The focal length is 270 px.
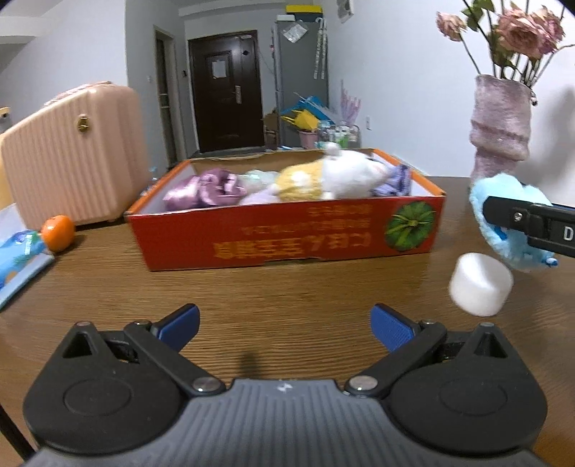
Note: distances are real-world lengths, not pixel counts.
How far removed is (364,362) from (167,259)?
0.696ft

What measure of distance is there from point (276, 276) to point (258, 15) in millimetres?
4785

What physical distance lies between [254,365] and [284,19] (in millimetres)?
3071

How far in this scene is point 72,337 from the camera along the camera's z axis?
0.069m

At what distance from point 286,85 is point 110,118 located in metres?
2.637

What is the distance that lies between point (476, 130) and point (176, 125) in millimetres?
3935

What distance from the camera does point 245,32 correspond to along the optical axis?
344.7cm

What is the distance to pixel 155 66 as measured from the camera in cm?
247.3

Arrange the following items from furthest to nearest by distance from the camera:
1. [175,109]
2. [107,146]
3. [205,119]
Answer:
[205,119] > [175,109] > [107,146]

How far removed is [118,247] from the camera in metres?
0.324

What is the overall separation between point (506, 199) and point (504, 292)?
9.9 centimetres

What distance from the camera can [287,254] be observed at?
0.866 ft

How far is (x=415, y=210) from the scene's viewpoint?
24.3 cm

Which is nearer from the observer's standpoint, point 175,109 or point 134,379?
point 134,379

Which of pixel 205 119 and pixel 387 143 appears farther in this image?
pixel 205 119

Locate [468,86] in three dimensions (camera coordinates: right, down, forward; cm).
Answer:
(61.0, -51.1, 63.1)

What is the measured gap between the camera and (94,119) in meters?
0.293

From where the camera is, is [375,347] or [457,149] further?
[457,149]

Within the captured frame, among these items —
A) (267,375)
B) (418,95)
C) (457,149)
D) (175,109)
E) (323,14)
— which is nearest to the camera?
(267,375)

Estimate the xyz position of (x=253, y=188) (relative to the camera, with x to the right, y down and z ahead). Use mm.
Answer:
(-42, -67, 348)

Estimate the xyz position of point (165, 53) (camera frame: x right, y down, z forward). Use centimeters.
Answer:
(-175.9, -272.5, 293.4)

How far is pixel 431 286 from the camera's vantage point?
0.747 feet

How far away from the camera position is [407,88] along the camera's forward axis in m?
1.047
